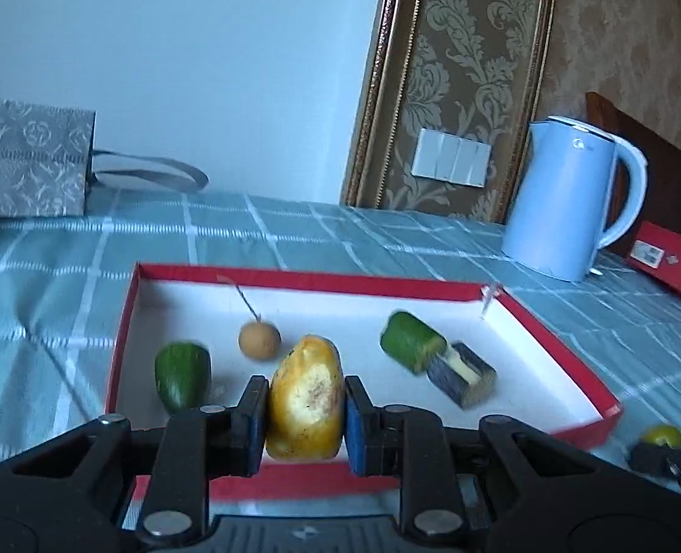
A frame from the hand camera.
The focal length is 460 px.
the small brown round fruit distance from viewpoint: 277 millimeters
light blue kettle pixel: 571,200
